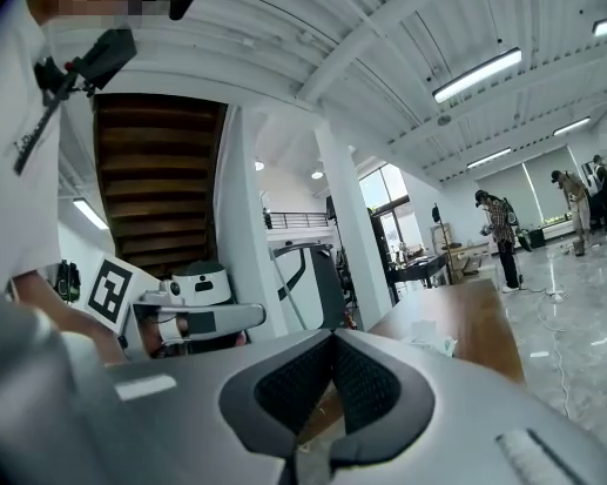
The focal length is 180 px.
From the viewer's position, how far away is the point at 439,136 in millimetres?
2469

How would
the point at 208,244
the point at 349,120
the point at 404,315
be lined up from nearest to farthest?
1. the point at 404,315
2. the point at 349,120
3. the point at 208,244

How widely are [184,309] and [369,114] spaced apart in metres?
2.802

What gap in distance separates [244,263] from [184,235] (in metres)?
1.479

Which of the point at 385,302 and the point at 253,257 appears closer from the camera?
the point at 253,257

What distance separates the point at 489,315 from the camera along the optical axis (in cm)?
42.9

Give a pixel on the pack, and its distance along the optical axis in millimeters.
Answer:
(432, 341), 392 millimeters

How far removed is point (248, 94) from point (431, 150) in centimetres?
372.2

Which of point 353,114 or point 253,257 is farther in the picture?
point 353,114

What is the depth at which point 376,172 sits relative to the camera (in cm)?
701.2

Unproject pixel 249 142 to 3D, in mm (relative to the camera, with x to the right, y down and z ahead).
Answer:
(-471, -829, 1377)

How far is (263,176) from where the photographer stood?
23.925 ft

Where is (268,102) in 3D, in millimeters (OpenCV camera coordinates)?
(-375, -1316, 1445)

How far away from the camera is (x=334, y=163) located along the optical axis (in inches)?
66.25

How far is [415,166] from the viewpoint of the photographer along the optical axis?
11.202 feet

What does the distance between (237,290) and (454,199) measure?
6.380 m

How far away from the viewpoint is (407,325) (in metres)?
0.677

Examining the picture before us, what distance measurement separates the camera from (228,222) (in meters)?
1.879
